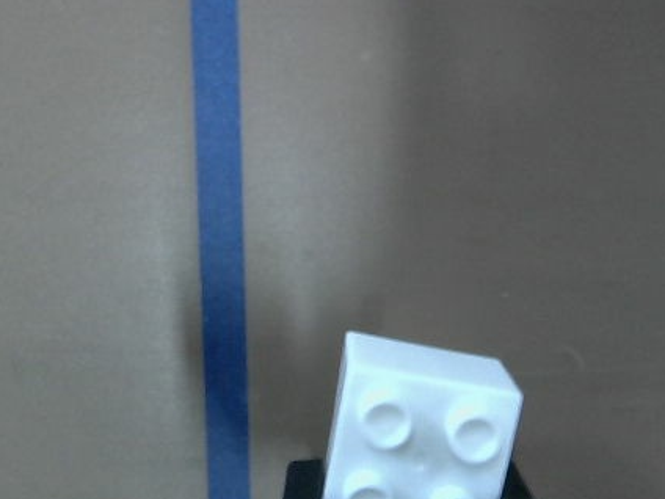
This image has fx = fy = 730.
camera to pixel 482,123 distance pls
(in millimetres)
Approx. 166 mm
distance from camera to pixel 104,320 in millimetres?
Approx. 178 mm
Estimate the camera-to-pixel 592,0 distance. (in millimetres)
Approx. 160 mm
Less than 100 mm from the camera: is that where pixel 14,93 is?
No
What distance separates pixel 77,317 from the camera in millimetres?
Approx. 178 mm
